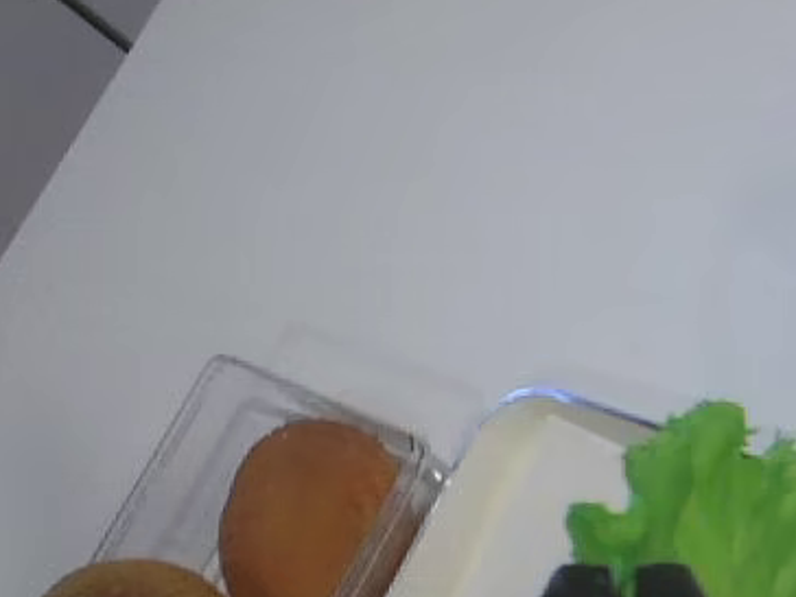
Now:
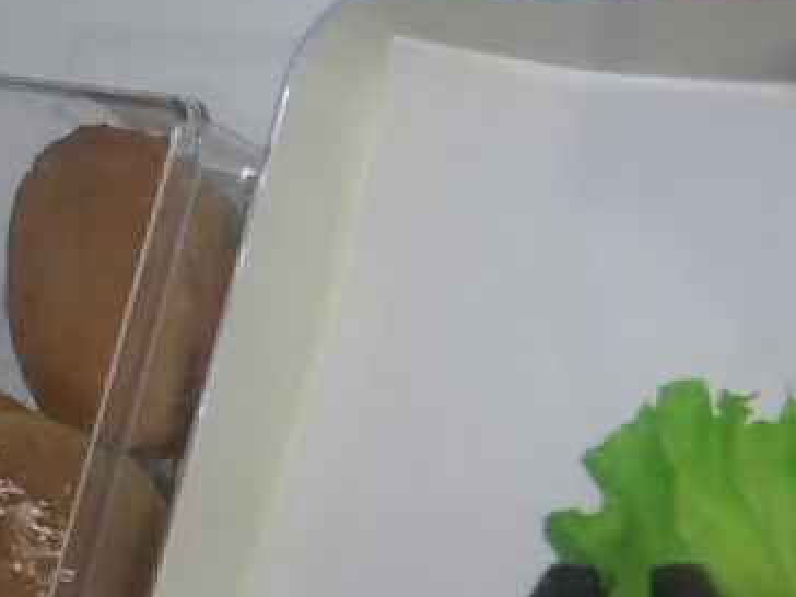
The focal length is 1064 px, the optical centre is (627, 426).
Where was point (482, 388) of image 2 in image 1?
out of view
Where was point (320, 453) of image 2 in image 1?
out of view
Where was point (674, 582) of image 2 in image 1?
on the gripper
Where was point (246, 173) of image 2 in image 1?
[436, 476]
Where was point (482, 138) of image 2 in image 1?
[594, 492]
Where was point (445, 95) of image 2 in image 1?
[573, 456]
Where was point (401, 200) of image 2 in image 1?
[530, 515]
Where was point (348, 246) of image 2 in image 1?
[486, 535]
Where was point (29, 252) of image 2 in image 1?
[256, 488]
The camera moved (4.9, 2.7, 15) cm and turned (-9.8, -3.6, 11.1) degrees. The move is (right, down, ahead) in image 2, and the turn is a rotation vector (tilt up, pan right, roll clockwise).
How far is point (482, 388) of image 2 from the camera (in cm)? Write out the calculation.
Match in image 1: out of view, so can't triangulate
Depth by eye ≈ 26.1 cm
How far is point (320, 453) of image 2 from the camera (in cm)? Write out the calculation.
Match in image 1: out of view, so can't triangulate
Depth by eye ≈ 28.9 cm
